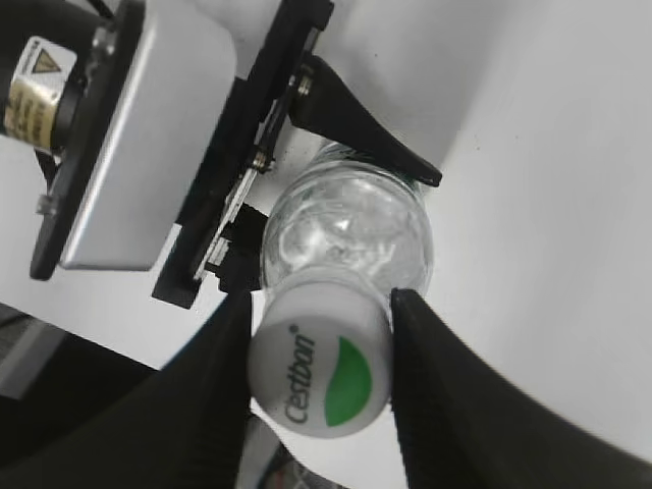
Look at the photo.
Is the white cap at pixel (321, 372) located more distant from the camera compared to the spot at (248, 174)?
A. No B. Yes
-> A.
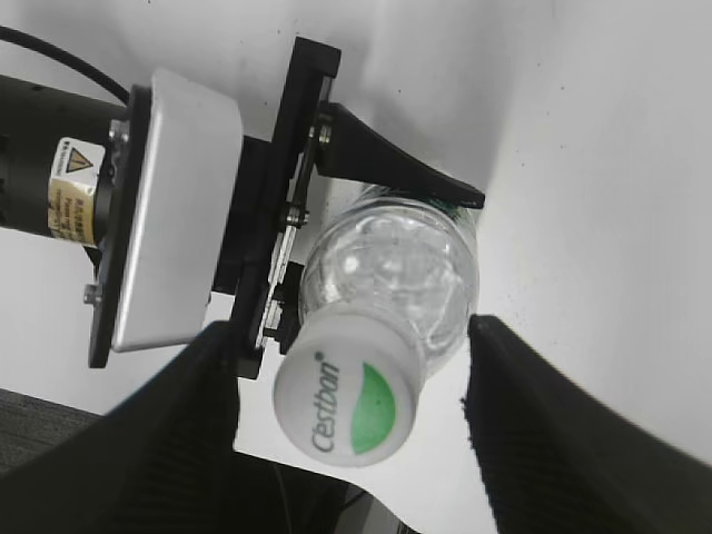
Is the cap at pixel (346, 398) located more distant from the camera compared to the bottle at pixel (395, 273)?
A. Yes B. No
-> B.
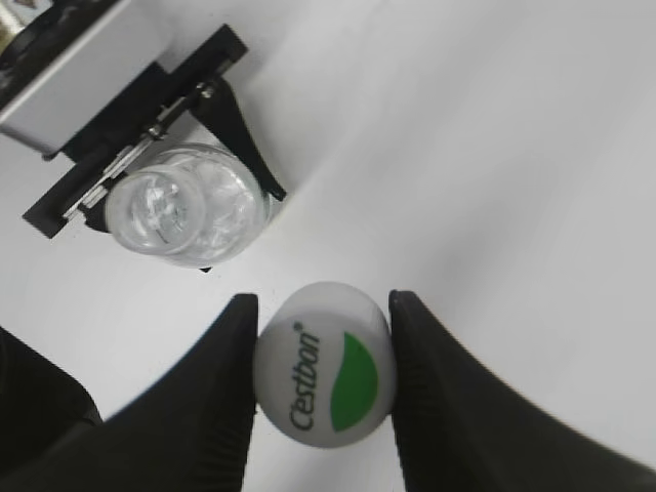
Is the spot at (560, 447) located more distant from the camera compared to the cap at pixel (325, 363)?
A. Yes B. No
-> B.
